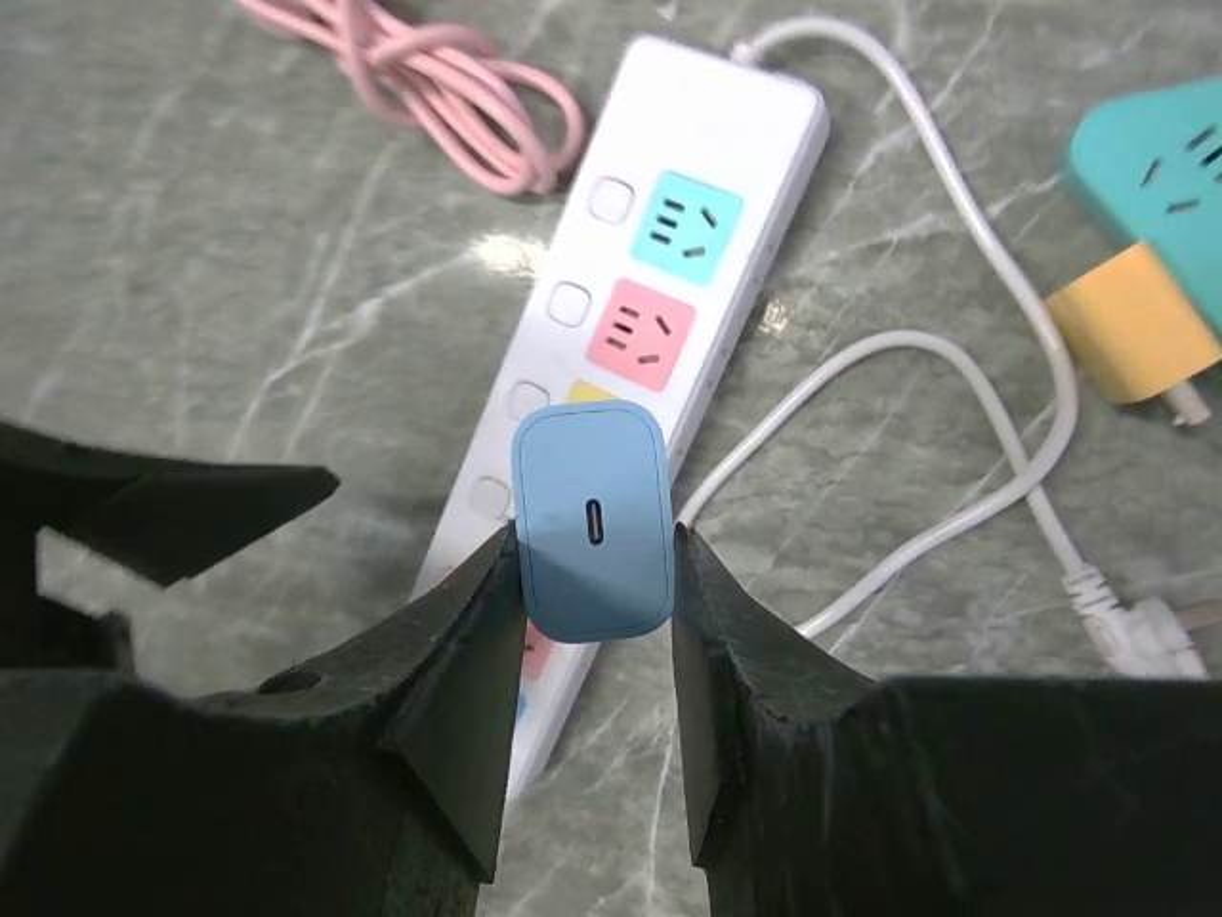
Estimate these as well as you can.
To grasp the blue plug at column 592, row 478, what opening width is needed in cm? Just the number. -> 2.7
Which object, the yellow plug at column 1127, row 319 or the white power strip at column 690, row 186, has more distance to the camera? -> white power strip
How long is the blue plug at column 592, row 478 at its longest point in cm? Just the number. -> 4.3
